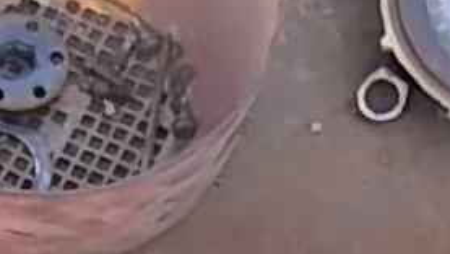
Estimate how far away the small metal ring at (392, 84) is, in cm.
54.1
